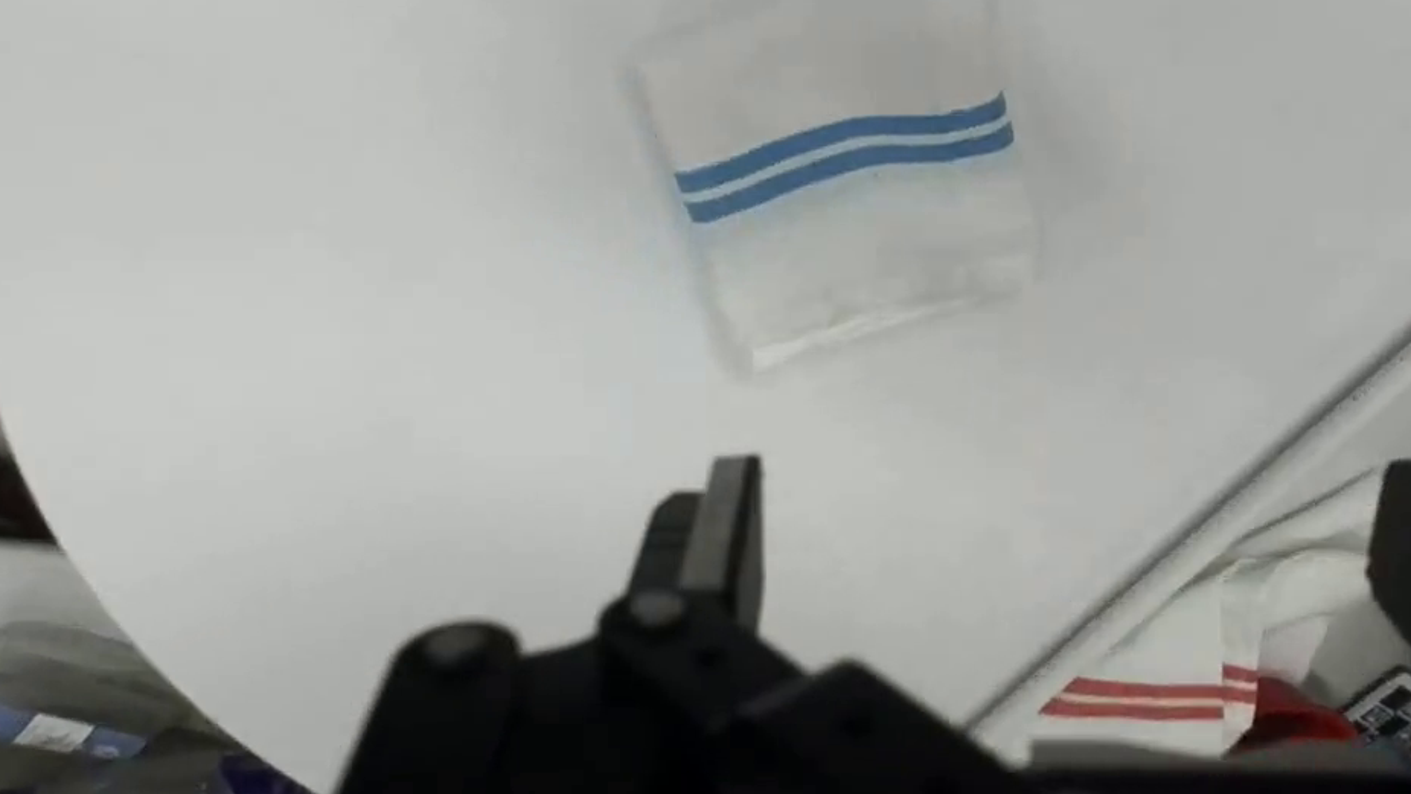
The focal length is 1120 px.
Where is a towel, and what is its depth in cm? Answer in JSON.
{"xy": [828, 93], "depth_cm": 49.5}
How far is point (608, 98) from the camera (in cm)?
48.4
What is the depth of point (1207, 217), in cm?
55.3
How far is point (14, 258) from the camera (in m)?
0.49
